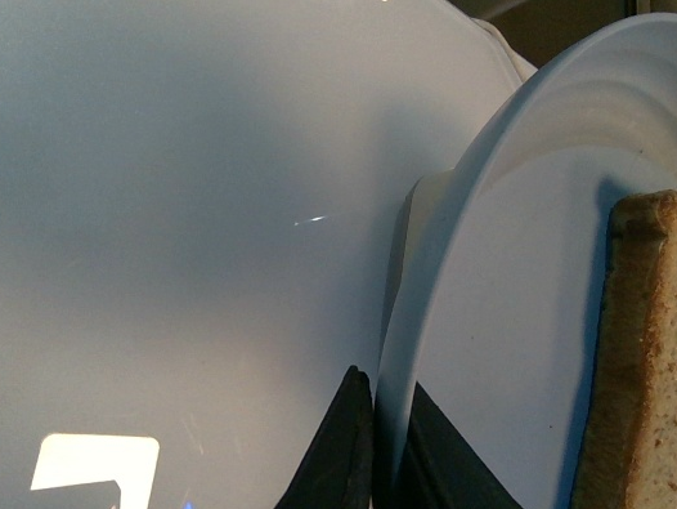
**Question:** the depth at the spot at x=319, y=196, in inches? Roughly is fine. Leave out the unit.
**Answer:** 17

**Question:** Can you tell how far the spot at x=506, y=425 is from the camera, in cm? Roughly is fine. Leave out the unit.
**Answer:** 13

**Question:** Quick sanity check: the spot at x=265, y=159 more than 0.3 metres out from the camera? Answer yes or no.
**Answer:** Yes

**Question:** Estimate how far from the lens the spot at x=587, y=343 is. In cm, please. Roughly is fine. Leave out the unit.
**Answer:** 15

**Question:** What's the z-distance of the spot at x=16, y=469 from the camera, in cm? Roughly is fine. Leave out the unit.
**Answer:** 28

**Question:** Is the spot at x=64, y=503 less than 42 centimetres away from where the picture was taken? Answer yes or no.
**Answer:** Yes

